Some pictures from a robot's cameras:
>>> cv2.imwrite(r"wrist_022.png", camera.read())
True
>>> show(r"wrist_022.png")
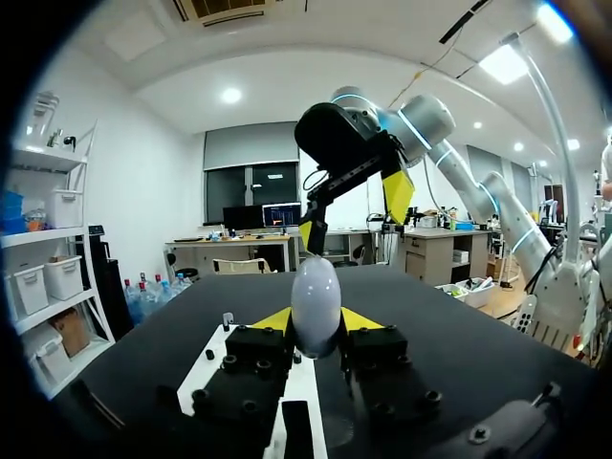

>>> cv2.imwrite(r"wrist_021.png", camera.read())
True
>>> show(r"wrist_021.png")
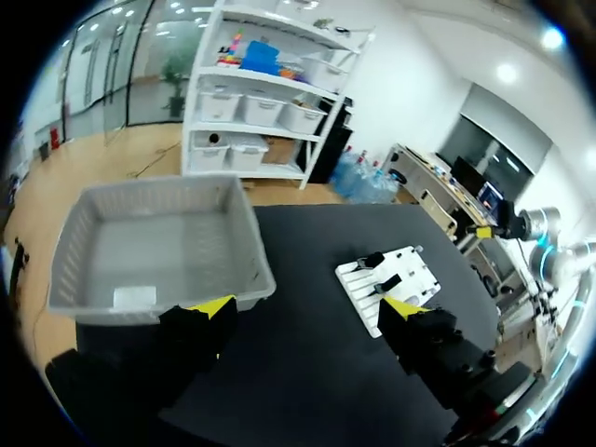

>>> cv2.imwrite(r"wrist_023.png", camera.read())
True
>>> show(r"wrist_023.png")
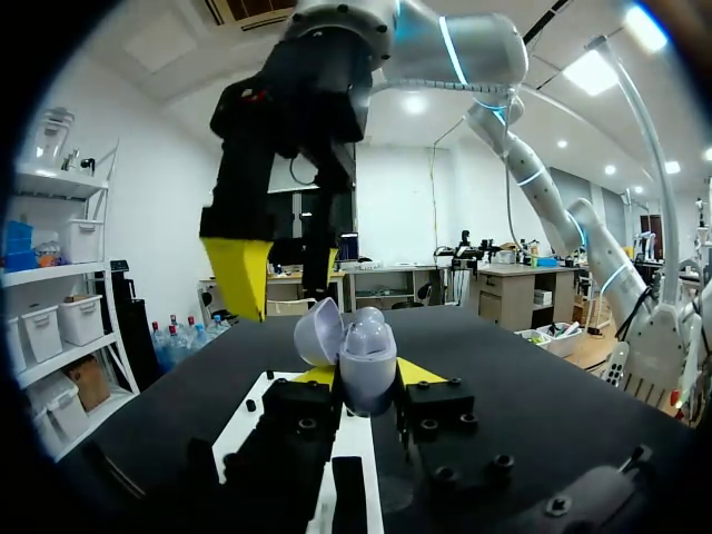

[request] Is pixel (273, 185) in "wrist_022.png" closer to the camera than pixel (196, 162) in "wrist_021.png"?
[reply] no
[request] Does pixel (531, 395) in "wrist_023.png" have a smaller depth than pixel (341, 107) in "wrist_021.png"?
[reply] yes
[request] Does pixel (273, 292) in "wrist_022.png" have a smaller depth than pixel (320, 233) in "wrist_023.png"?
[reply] no
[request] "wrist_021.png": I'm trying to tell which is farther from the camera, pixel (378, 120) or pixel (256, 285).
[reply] pixel (378, 120)
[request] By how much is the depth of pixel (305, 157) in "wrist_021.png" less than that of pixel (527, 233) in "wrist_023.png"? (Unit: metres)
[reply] 1.00
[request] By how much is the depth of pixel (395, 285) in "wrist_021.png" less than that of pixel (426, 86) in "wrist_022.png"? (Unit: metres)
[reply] 1.29
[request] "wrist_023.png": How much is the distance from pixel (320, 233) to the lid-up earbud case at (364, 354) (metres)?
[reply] 0.11
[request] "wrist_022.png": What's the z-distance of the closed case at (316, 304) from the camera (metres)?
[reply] 0.09
